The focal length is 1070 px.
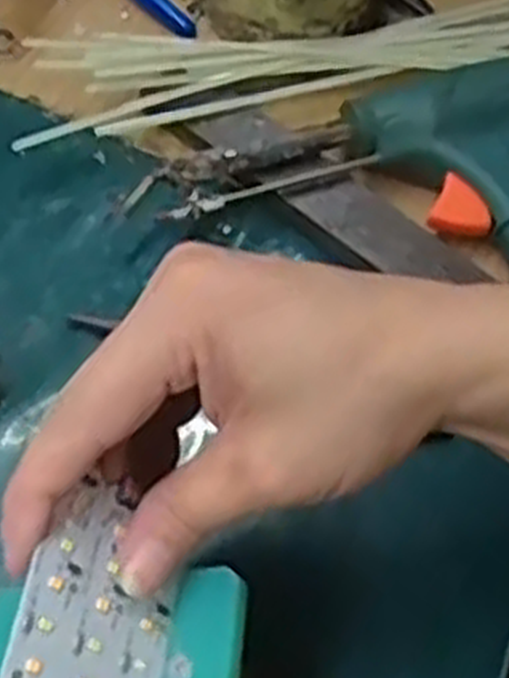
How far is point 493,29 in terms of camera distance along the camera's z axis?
0.523 metres

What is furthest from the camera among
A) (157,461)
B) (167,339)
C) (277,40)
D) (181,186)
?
(277,40)

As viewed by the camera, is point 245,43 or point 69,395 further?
point 245,43

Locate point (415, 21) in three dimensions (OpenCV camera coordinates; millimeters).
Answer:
(81, -161, 525)

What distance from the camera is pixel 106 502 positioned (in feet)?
1.000

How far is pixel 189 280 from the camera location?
0.276 meters

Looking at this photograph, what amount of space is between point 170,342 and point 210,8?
0.952 ft

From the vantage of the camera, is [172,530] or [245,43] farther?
[245,43]

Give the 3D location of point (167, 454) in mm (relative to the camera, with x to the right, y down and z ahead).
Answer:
(-27, 36, 347)

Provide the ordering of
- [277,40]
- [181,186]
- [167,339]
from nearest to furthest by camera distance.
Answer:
1. [167,339]
2. [181,186]
3. [277,40]

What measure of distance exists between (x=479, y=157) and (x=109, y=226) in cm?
16.3

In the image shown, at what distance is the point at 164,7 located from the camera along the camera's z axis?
523 mm

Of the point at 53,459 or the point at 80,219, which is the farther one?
the point at 80,219

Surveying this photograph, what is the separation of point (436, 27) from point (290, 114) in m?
0.100

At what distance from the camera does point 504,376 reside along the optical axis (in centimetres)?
28.8

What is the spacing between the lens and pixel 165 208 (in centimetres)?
46.0

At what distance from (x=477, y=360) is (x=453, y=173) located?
18.9cm

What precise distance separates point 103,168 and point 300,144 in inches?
3.64

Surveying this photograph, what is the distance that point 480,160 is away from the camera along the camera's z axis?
0.451 m

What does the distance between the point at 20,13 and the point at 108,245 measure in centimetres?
14.5

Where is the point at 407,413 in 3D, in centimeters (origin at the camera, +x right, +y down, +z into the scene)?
(4.0, 1.9, 28.3)

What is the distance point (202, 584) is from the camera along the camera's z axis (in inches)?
12.50

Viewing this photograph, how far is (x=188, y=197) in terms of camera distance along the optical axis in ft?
1.473
